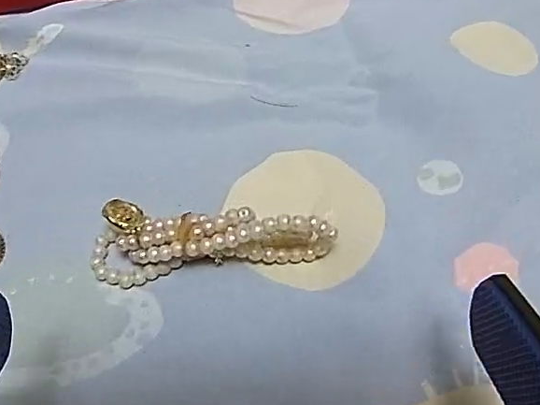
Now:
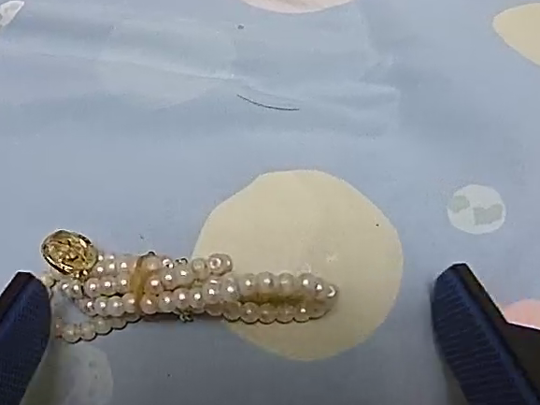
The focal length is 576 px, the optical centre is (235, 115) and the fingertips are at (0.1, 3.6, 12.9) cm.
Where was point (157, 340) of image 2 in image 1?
[196, 280]
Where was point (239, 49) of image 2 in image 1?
[248, 62]
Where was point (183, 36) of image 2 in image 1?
[201, 53]
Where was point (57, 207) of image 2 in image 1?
[107, 183]
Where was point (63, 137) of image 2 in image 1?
[108, 131]
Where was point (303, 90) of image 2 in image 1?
[302, 92]
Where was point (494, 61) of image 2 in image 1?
[451, 67]
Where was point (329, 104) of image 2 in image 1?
[323, 102]
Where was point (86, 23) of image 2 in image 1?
[118, 43]
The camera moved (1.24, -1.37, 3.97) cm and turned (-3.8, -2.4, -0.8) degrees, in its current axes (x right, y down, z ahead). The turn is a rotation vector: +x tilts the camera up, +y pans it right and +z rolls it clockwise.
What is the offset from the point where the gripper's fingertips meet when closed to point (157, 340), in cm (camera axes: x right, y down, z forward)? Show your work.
In image 1: (196, 280)
Lens distortion: large, but it mostly cancels out here
With the camera's turn undone = (196, 280) rotated by (3.8, 2.4, 0.8) degrees = (219, 239)
Disparity in y = 239 - 340 = -101 px
Pixels from centre = 239 - 115 = 124 px
Depth = (focal length × move down - pixels from centre × move ahead) / disparity = (576 × (-1.37) - 124 × 3.97) / (-101) = (-789.12 - 492.28) / (-101) = -1281.4 / (-101) = 12.7 cm
Right of the camera ≈ -1.8 cm
Down from the camera ≈ 5.3 cm
Offset = (right, down, depth) - fingertips = (-1.8, 5.3, 12.7) - (0.1, 3.6, 12.9) = (-1.9, 1.7, -0.2) cm
Between the fingers? maybe
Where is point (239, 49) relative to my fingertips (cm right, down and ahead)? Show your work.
In image 1: (248, 62)
Lens distortion: small
With the camera's turn undone = (248, 62) rotated by (3.8, 2.4, 0.8) degrees = (273, 23)
Disparity in x = 273 - 239 = 34 px
Pixels from centre = 273 - 235 = 38 px
Depth = (focal length × move right - pixels from centre × move ahead) / disparity = (576 × 1.24 - 38 × 3.97) / 34 = (714.24 - 150.86) / 34 = 563.38 / 34 = 16.6 cm
Right of the camera = (x - centre x) × depth / focal length = (239 - 235) × 16.6 / 576 = 0.1 cm
Down from the camera = (y - centre y) × depth / focal length = (49 - 115) × 16.6 / 576 = -1.9 cm
Offset = (right, down, depth) - fingertips = (0.1, -1.9, 16.6) - (0.1, 3.6, 12.9) = (0.0, -5.5, 3.7) cm
Between the fingers? no
